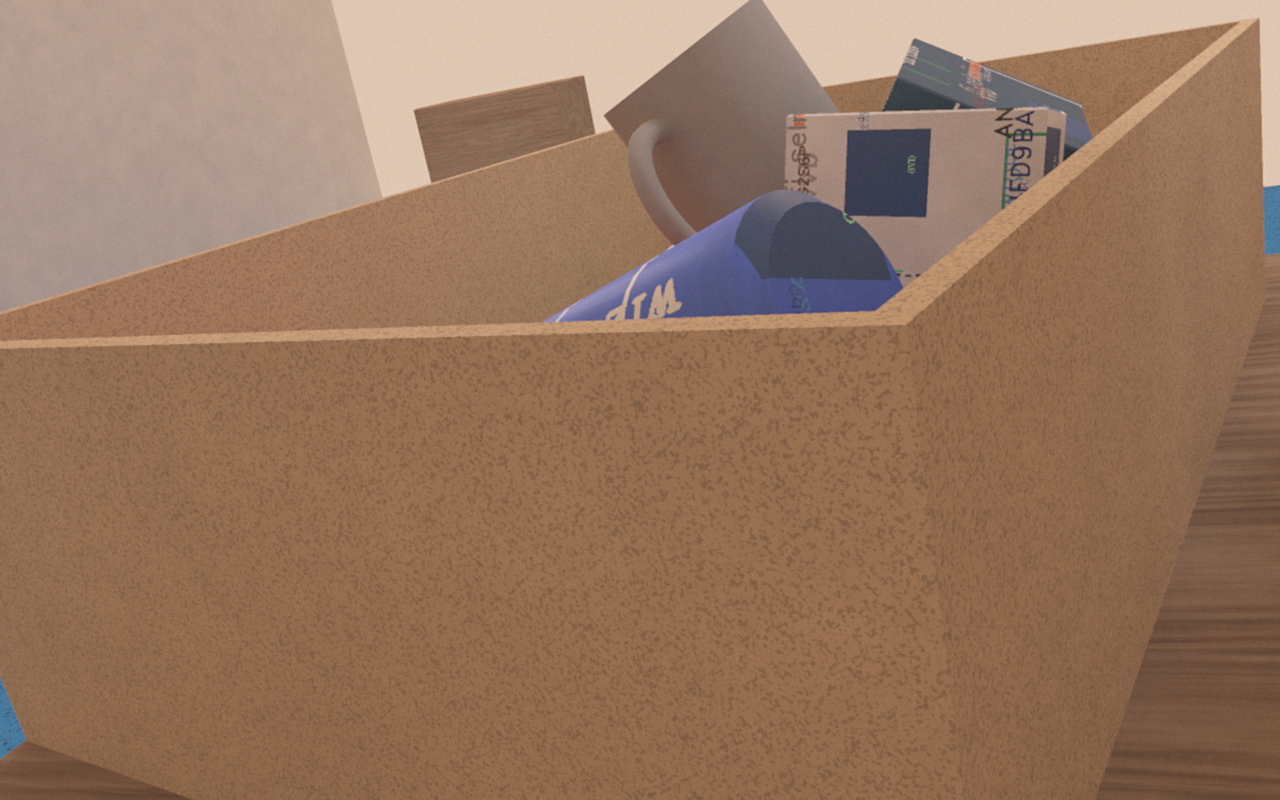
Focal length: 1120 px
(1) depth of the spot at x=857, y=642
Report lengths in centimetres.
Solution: about 21.7 centimetres
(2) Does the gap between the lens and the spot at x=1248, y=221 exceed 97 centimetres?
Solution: no
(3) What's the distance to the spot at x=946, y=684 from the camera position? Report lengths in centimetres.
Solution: about 21.0 centimetres
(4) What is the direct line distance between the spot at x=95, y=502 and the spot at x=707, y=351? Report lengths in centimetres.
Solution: about 24.3 centimetres
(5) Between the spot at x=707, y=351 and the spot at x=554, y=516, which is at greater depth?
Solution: the spot at x=554, y=516
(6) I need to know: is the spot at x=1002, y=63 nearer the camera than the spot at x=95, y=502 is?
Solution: no
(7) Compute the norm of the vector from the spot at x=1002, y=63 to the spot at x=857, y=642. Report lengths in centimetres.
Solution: about 60.8 centimetres
